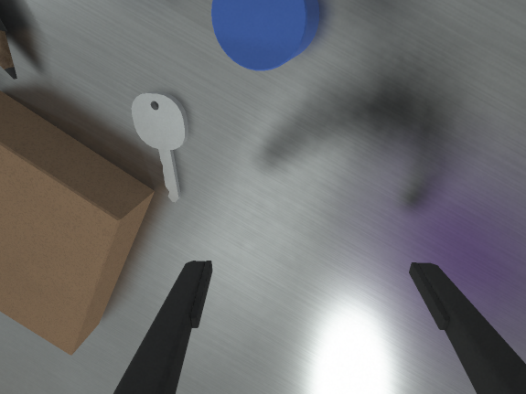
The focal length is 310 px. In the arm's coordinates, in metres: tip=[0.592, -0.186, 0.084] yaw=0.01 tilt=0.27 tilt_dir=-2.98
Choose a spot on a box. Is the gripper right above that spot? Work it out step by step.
Box: at (51, 223)
Where the gripper would land: (322, 216)
Error right in the picture ≈ -0.129 m
Error up in the picture ≈ -0.012 m
Picture right, in the arm's axes = (cos(yaw), sin(yaw)) = (cos(0.01), sin(0.01)) = (1.000, 0.010)
Picture up, in the arm's axes = (-sin(yaw), cos(yaw)) = (-0.010, 1.000)
Move = error right × picture right + error up × picture up = -0.129 × (1.000, 0.010) + (-0.012) × (-0.010, 1.000) = (-0.129, -0.013) m
Target = tip + move = (0.592, -0.186) + (-0.129, -0.013) = (0.463, -0.199) m
Distance to move = √((-0.129)² + (-0.013)²) = 0.130 m
Lined up (within 0.02 m)? 0.130 ≥ 0.02, so no
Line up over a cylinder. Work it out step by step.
Cylinder: at (263, 14)
Where the gripper would land: (322, 216)
Error right in the picture ≈ -0.021 m
Error up in the picture ≈ 0.082 m
Picture right, in the arm's axes = (cos(yaw), sin(yaw)) = (cos(0.01), sin(0.01)) = (1.000, 0.010)
Picture up, in the arm's axes = (-sin(yaw), cos(yaw)) = (-0.010, 1.000)
Move = error right × picture right + error up × picture up = -0.021 × (1.000, 0.010) + 0.082 × (-0.010, 1.000) = (-0.022, 0.082) m
Target = tip + move = (0.592, -0.186) + (-0.022, 0.082) = (0.570, -0.104) m
Distance to move = √((-0.022)² + 0.082²) = 0.085 m
Lined up before the move (within 0.02 m)? 0.085 ≥ 0.02, so no
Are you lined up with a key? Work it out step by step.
Key: at (162, 131)
Where the gripper would land: (322, 216)
Error right in the picture ≈ -0.075 m
Error up in the picture ≈ 0.034 m
Picture right, in the arm's axes = (cos(yaw), sin(yaw)) = (cos(0.01), sin(0.01)) = (1.000, 0.010)
Picture up, in the arm's axes = (-sin(yaw), cos(yaw)) = (-0.010, 1.000)
Move = error right × picture right + error up × picture up = -0.075 × (1.000, 0.010) + 0.034 × (-0.010, 1.000) = (-0.075, 0.033) m
Target = tip + move = (0.592, -0.186) + (-0.075, 0.033) = (0.517, -0.153) m
Distance to move = √((-0.075)² + 0.033²) = 0.082 m
Lined up (within 0.02 m)? 0.082 ≥ 0.02, so no
